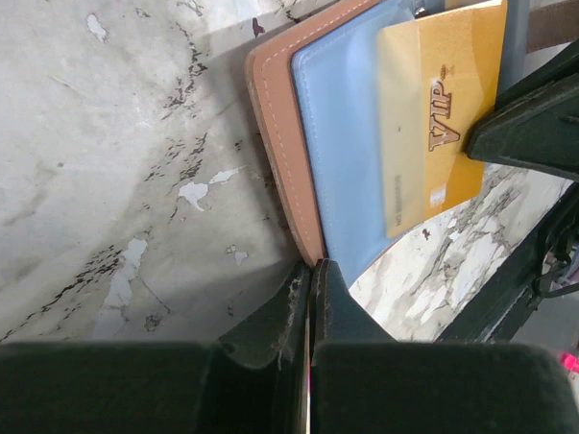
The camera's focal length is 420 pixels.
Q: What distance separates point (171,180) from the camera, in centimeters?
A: about 11.0 centimeters
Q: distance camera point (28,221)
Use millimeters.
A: about 93 millimeters
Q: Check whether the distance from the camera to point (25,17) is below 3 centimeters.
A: nope
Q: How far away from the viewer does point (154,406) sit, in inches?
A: about 1.3 inches
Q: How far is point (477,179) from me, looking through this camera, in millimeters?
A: about 181 millimeters
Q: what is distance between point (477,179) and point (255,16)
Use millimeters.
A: about 124 millimeters
